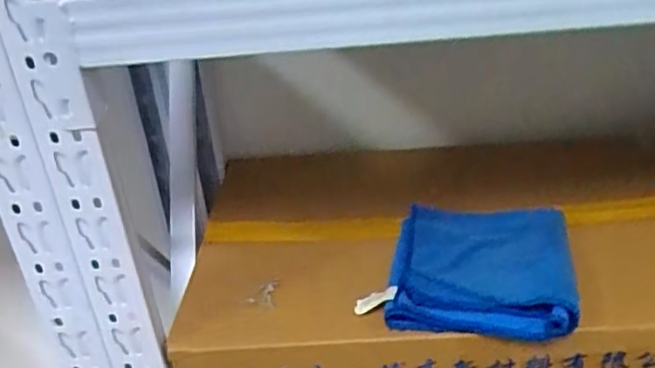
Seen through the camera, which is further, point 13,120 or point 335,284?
point 335,284

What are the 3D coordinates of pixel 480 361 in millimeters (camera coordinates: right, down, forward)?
(142, 164, 603)

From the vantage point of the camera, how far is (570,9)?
45.5cm

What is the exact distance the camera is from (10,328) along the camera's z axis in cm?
114.9

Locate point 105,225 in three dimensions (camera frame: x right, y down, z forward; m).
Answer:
(-0.186, 0.034, 0.546)

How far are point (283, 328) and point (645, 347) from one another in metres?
0.334

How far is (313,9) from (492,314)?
12.38 inches

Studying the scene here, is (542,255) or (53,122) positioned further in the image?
(542,255)

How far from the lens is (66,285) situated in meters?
0.579

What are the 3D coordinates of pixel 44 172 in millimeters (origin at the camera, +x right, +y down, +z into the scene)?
(-228, -9, 528)

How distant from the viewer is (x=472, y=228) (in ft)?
2.303

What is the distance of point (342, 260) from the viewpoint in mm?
730

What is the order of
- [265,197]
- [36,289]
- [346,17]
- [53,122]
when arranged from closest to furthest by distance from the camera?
[346,17] < [53,122] < [36,289] < [265,197]

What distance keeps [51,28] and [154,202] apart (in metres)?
0.654

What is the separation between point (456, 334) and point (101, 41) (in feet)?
1.269

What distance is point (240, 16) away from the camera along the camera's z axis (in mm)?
464

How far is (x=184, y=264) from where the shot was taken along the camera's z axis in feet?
2.760

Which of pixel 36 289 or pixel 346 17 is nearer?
pixel 346 17

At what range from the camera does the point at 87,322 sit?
59.9 centimetres

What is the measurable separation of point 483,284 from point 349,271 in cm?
14.9

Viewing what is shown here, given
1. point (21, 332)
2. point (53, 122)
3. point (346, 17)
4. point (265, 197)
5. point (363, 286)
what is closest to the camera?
point (346, 17)

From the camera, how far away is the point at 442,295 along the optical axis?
0.614 metres

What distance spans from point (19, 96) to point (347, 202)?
0.613 meters
